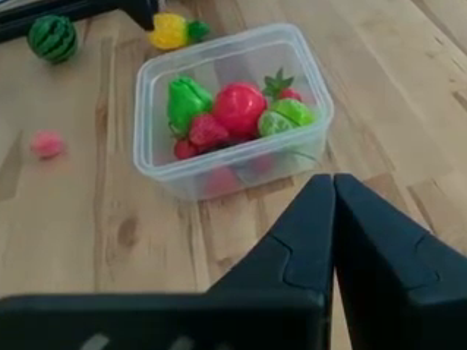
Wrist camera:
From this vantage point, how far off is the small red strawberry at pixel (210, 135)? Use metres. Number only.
0.442
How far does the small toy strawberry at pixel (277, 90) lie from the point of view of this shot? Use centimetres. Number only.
49.6
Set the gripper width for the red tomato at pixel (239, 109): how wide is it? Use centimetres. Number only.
4.6
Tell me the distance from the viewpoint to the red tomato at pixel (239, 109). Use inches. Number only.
17.3
